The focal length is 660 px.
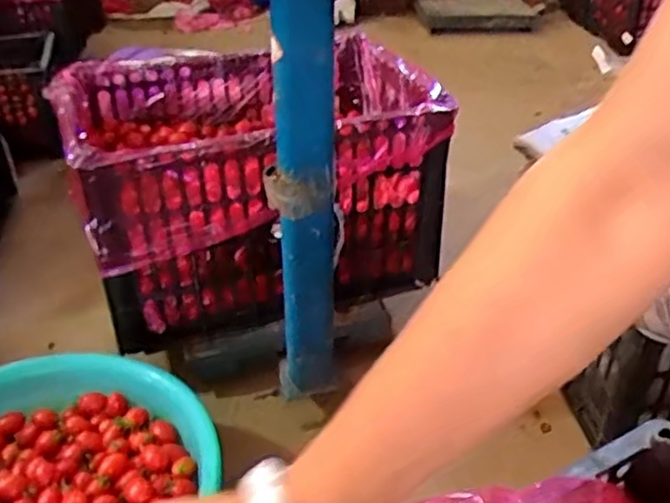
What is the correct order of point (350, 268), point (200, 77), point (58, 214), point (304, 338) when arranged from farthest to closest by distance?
point (58, 214) > point (200, 77) > point (350, 268) > point (304, 338)

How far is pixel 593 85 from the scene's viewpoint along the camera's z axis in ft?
6.609

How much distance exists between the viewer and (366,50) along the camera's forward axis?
107.8 cm

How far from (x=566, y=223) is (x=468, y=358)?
76 millimetres

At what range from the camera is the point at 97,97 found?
105.8cm

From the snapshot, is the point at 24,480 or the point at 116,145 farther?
the point at 116,145

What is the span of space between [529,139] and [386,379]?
70.5 cm

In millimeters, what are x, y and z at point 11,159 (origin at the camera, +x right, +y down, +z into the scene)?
(-766, -218, 1570)

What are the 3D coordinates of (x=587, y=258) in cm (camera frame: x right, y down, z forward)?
(11.5, 0.3, 30.2)

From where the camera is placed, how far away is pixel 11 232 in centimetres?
142.7

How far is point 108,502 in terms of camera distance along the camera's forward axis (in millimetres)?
674

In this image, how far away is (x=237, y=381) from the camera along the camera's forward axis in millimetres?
950

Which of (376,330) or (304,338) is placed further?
(376,330)

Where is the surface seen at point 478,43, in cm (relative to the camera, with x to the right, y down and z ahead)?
(52.6, -76.5, 243.1)

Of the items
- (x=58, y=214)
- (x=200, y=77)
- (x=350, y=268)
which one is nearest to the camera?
(x=350, y=268)

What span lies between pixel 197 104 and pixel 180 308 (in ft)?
1.249

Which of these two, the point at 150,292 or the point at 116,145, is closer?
the point at 150,292

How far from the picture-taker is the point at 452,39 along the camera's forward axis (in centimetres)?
247.5

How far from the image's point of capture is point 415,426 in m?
0.309

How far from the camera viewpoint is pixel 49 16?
218.5cm

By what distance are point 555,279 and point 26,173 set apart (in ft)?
5.083

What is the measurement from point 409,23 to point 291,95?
208.8 centimetres

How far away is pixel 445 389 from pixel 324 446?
2.45 inches
